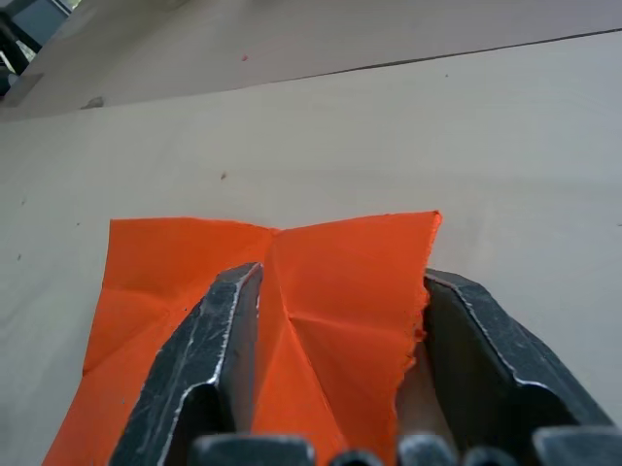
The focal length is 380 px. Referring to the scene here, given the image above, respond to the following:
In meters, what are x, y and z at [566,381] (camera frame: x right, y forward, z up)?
(0.041, 0.060, -0.024)

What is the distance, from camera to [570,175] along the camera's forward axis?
0.103 metres

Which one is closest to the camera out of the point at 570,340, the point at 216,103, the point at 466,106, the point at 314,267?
the point at 570,340

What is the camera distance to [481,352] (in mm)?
66

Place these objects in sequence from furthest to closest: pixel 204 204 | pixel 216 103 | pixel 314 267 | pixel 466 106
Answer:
pixel 216 103, pixel 204 204, pixel 466 106, pixel 314 267

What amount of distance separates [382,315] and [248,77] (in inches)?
6.79

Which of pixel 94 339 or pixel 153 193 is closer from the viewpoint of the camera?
pixel 94 339

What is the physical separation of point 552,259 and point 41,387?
210mm

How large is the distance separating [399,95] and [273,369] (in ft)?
0.367

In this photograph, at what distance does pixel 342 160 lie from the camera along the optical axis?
0.147 m

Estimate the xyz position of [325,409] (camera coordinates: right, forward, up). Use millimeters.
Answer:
(3, 92, -43)

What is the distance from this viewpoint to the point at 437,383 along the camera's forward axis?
82 millimetres

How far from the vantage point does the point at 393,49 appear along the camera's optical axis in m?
0.163

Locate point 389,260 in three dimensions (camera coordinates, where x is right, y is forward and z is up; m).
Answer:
(0.019, 0.093, -0.007)

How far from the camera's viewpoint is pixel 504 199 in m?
0.109

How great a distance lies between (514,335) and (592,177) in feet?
0.201

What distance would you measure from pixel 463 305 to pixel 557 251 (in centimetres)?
4.2

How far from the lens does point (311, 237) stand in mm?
116

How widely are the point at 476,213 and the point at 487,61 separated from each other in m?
0.063

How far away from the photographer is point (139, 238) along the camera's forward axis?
143mm

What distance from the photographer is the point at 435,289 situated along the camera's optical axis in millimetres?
83

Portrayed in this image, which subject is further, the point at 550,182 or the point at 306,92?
the point at 306,92

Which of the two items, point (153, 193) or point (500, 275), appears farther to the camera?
point (153, 193)
